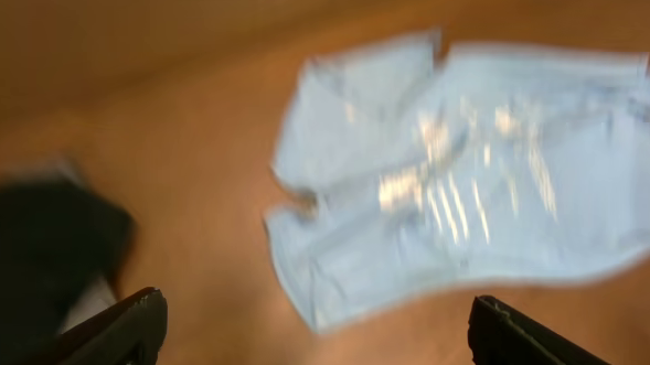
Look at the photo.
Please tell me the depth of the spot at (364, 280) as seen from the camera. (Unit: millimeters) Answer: 492 millimeters
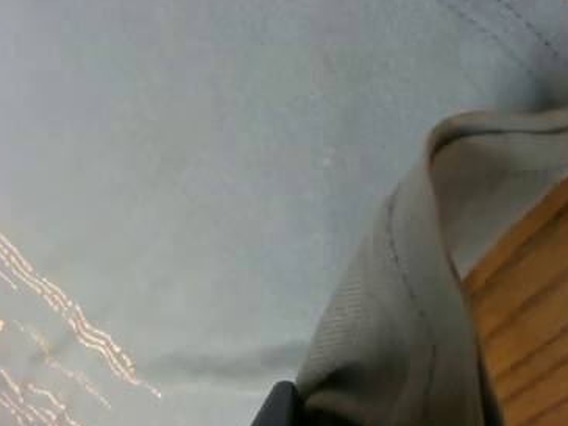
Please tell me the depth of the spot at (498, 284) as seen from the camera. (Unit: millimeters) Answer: 139 millimeters
